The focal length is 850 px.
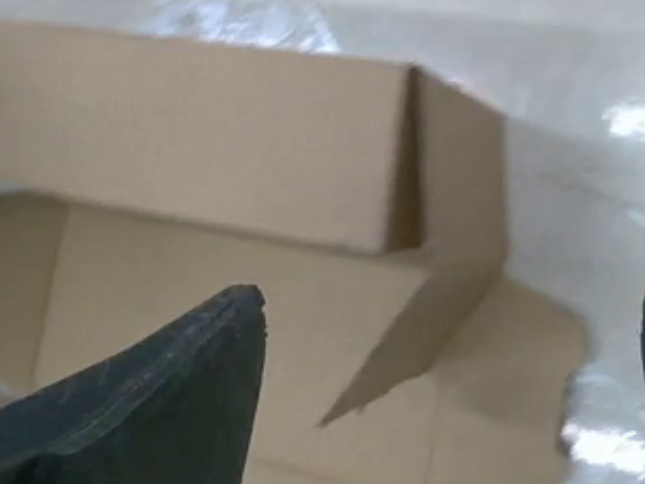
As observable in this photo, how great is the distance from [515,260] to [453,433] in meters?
0.065

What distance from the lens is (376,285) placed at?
309mm

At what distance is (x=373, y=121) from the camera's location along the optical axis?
0.212m

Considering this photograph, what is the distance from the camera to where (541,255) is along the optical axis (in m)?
0.284

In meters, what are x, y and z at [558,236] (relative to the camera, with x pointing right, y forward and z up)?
(0.081, 0.282, 0.002)

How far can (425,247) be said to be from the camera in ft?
0.736

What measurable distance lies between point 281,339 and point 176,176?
10.5 cm

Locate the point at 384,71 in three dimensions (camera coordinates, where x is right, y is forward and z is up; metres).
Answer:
(0.016, 0.210, 0.043)

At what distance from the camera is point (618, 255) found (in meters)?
0.274

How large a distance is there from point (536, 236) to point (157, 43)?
0.138 m

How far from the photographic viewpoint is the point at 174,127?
0.237 meters

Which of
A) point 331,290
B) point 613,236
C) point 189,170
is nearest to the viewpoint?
point 189,170

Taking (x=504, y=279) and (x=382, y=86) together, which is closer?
(x=382, y=86)

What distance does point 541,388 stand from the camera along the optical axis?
284 mm

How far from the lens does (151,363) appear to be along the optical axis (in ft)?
0.360

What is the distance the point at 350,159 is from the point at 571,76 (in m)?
0.107

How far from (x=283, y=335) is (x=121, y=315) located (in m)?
0.073

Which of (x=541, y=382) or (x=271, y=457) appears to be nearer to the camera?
(x=541, y=382)

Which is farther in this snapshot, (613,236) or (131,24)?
(131,24)

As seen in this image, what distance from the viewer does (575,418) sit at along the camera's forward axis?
0.923 ft

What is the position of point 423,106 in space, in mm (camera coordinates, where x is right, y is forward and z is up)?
(25, 210, 34)

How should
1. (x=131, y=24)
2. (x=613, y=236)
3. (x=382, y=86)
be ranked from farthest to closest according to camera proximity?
(x=131, y=24)
(x=613, y=236)
(x=382, y=86)

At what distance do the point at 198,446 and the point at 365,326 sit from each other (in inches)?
7.72
